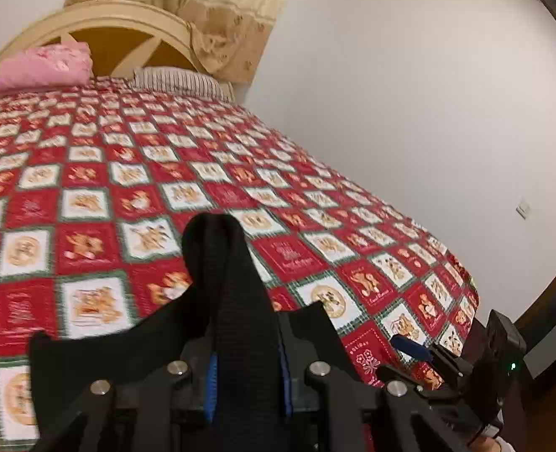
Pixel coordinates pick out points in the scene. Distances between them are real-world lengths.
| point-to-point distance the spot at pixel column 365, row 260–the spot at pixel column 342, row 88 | 165.9 cm |
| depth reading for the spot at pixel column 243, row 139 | 87.1 cm |
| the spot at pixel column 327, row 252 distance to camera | 42.0 cm |
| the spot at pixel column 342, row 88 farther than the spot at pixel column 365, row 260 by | 122.3 cm |
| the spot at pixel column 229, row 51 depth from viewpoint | 150.2 cm |
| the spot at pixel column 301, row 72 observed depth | 188.2 cm |
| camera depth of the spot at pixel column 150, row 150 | 54.0 cm |
